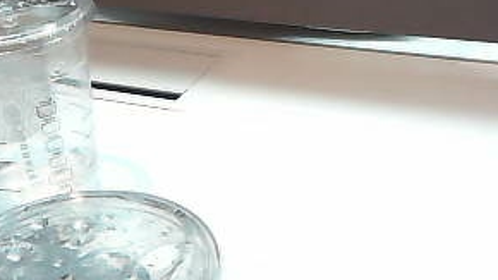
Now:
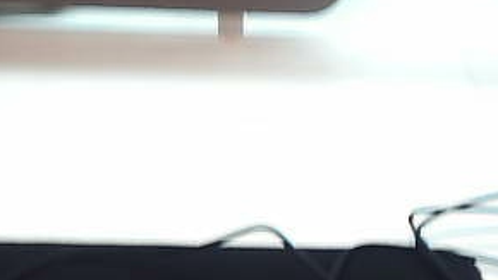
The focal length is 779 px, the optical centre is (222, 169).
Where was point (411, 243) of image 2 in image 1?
out of view
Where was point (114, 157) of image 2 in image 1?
[491, 233]
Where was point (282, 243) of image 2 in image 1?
out of view
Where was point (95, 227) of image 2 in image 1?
out of view
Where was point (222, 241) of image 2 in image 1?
out of view
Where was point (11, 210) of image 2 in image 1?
out of view
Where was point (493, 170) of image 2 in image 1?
out of view
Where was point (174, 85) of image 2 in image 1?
out of view
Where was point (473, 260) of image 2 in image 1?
out of view
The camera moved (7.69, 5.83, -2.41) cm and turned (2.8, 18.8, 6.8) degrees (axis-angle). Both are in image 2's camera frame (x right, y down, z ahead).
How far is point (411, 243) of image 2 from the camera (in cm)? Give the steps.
Match in image 1: out of view, so can't triangulate
Depth ≈ 41.5 cm
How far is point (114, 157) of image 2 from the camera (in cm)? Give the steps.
Match in image 1: (491, 233)
Lens distortion: small
With the camera's turn undone = (491, 233) rotated by (-2.8, -18.8, -6.8) degrees = (234, 251)
Parallax in x = 234 − 114 = 120 px
Pixels from centre = 234 − 222 = 12 px
Depth = (focal length × move right − pixels from centre × move ahead) ÷ parallax = (779 × 7.69 − 12 × (-2.41)) ÷ 120 = (5990.51 − (-28.92)) ÷ 120 = 6019.43 ÷ 120 = 50.2 cm
